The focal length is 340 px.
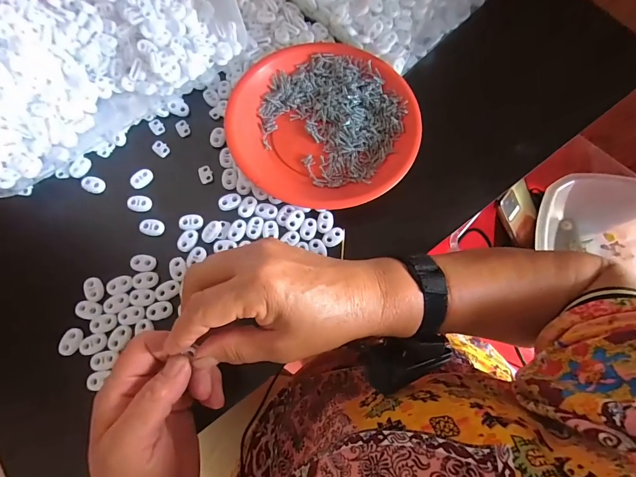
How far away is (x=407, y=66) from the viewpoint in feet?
1.327

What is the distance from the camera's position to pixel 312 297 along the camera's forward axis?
201mm

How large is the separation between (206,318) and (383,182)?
0.220 m

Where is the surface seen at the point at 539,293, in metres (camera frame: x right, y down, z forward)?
(0.164, 0.041, 0.256)

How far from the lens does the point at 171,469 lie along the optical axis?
0.676 ft

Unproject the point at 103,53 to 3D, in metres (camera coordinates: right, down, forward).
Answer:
(-0.224, -0.193, 0.360)

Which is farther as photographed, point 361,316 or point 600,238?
point 600,238

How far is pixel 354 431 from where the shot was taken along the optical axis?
0.228 meters

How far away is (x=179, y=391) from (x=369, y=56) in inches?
14.47

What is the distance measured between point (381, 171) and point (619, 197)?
449 millimetres

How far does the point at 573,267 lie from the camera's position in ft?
0.861

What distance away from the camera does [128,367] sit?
0.215 meters

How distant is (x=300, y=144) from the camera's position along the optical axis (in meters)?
0.368

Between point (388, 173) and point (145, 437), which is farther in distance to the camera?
point (388, 173)

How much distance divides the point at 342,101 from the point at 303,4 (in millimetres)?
143

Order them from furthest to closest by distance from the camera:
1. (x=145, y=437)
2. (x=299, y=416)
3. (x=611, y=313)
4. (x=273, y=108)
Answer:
(x=273, y=108) > (x=299, y=416) > (x=611, y=313) > (x=145, y=437)

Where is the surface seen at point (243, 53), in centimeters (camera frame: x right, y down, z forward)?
(-8.1, -20.3, 37.9)

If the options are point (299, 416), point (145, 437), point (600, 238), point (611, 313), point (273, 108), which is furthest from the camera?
point (600, 238)

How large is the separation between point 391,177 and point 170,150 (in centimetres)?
23.2

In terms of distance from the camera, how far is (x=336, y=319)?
20.8 centimetres

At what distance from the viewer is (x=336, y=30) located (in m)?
0.401

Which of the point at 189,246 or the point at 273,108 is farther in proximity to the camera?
the point at 273,108

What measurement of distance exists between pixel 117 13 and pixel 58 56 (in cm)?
7.3
